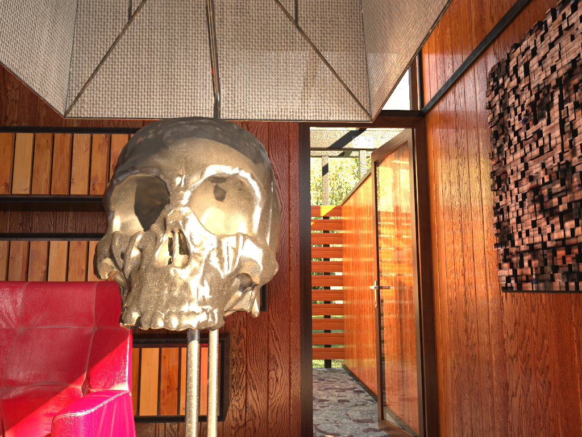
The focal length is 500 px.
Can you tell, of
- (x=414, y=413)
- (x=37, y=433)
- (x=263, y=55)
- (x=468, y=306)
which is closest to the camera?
(x=263, y=55)

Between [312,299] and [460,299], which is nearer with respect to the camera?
[460,299]

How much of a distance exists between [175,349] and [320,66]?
2.13 metres

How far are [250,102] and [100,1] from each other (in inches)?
7.3

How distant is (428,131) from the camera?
292cm

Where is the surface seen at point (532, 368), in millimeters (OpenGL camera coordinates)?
(851, -528, -1778)

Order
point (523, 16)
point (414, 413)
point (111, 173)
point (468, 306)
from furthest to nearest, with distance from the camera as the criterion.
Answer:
1. point (414, 413)
2. point (111, 173)
3. point (468, 306)
4. point (523, 16)

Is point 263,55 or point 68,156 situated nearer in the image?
point 263,55

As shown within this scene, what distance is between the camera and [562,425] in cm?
160

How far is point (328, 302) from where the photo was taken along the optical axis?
606 cm

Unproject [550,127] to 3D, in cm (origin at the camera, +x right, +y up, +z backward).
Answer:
(79, 28, -154)

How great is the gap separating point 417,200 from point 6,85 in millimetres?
2447

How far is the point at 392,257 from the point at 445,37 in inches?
53.9

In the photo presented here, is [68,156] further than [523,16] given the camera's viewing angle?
Yes

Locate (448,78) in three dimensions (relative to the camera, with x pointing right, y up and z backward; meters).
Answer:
(0.81, 0.72, -2.60)

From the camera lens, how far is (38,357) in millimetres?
1656

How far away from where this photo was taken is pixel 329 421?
3.54 metres

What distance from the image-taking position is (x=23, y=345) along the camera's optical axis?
1.65 m

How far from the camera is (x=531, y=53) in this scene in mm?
1657

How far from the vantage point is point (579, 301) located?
151 centimetres

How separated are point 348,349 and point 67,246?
152 inches

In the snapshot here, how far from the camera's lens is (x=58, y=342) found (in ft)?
5.54

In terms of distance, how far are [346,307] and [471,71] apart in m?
3.90
